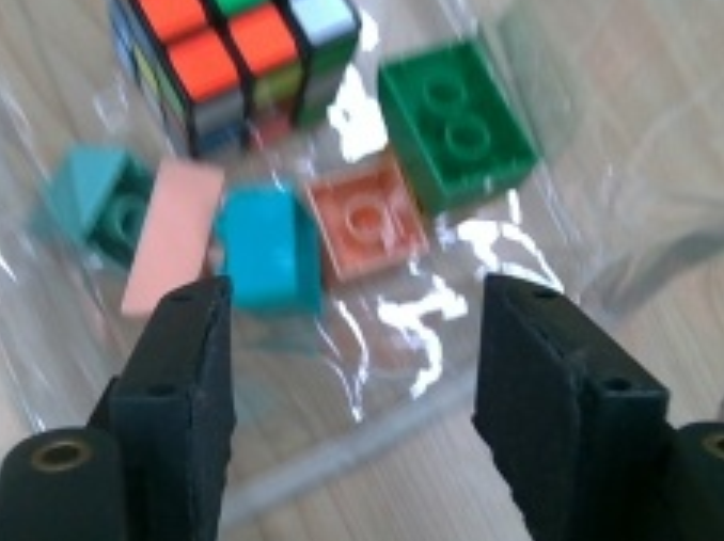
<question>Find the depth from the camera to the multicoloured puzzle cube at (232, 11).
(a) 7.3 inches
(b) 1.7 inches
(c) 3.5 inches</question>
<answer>(a) 7.3 inches</answer>
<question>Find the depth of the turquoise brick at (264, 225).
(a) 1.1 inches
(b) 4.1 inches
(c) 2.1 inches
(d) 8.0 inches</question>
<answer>(d) 8.0 inches</answer>
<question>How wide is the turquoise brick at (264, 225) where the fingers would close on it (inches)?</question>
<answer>1.1 inches</answer>
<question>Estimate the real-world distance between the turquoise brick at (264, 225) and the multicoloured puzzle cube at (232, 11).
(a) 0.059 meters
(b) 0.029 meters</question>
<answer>(a) 0.059 meters</answer>
